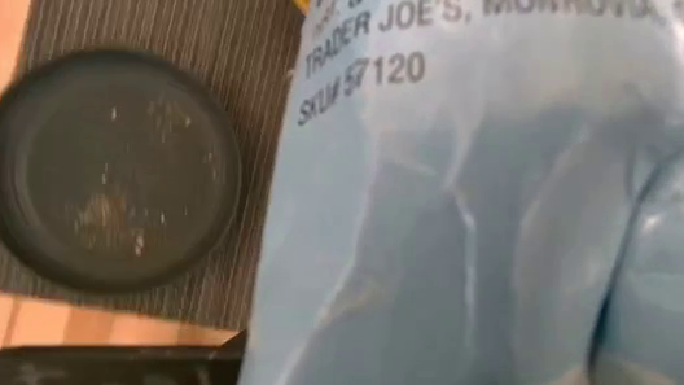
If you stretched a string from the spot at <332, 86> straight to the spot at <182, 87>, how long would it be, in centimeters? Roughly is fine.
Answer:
Best guess: 32 centimeters.
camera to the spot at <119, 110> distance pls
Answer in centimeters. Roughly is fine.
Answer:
About 34 centimeters.
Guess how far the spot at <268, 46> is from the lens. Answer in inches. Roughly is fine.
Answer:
Approximately 14 inches.
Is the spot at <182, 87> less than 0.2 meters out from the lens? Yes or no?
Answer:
No
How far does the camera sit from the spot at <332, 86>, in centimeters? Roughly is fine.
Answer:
I'd say 7 centimeters.
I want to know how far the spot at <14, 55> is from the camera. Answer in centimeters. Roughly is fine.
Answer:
Somewhere near 34 centimeters.
